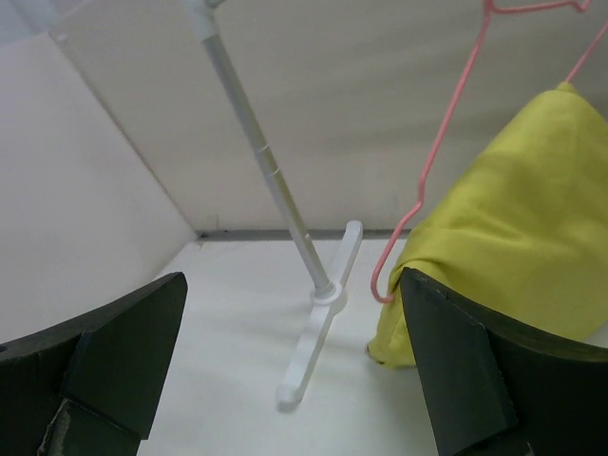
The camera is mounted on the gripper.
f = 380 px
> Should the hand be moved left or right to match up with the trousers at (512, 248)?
right
